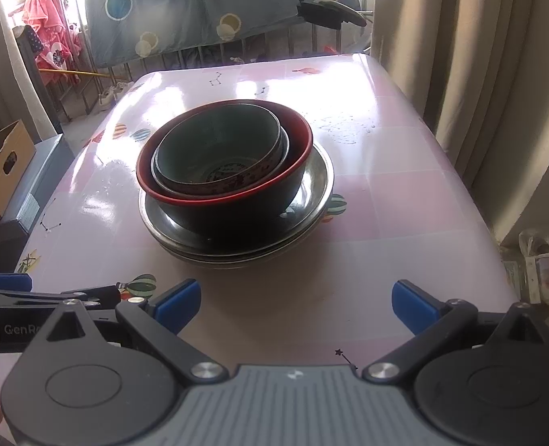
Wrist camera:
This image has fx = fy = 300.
Can you measure the point at (x=59, y=324) to the point at (x=360, y=349)? Report lengths in inches. Number only.
Answer: 9
Let me know the depth of the point at (x=452, y=139). Report lengths in inches. Number only.
Answer: 29
Camera distance of the point at (x=255, y=58)? Report lengths in inches. Number only.
Answer: 67
The point at (x=360, y=349) or the point at (x=59, y=324), farther from camera?
Answer: point at (x=360, y=349)
What distance is the point at (x=396, y=295) from the camera at? Report lengths in inches. Number only.
Answer: 5
how far away is the point at (x=476, y=197) from the camera in this shot
Report lengths in inches. Number only.
Answer: 38
How far is the point at (x=255, y=58) from the point at (x=476, y=197)? Report lengths in inches. Number only.
Answer: 60
